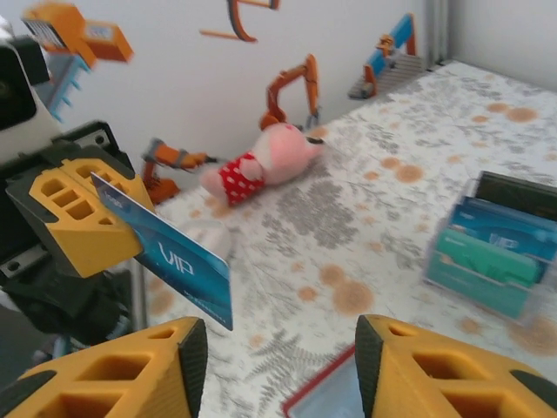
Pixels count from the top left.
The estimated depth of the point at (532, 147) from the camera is 47.2 cm.
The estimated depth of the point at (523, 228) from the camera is 32.5 cm.
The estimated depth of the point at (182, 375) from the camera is 7.4 cm.
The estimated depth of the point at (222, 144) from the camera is 72.4 cm.
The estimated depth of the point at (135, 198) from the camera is 18.0 cm.
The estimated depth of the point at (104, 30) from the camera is 53.9 cm.
